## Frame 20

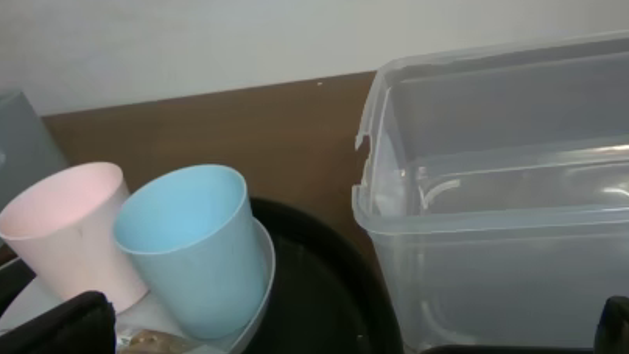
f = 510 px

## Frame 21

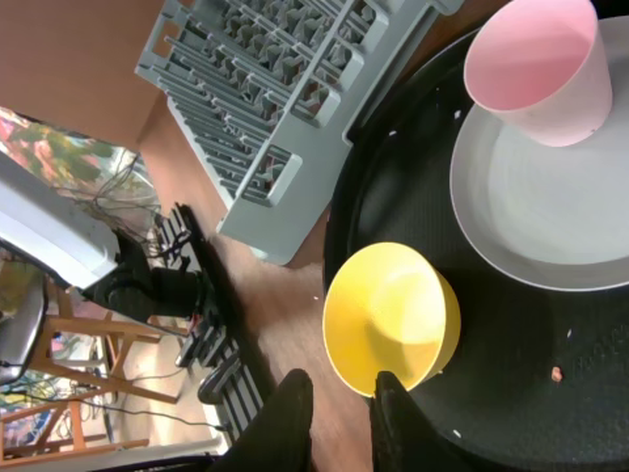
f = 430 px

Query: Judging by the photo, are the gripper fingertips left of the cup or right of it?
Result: left
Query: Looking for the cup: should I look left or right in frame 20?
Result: left
